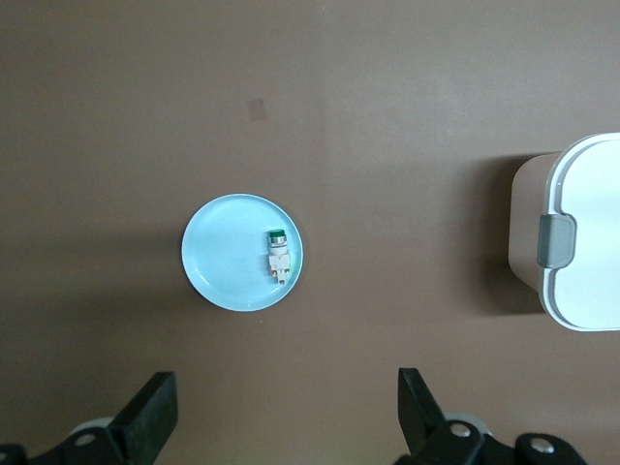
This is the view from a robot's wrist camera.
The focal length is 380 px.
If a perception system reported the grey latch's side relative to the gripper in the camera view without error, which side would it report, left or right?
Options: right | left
right
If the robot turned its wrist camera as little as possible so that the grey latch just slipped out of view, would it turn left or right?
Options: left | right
left
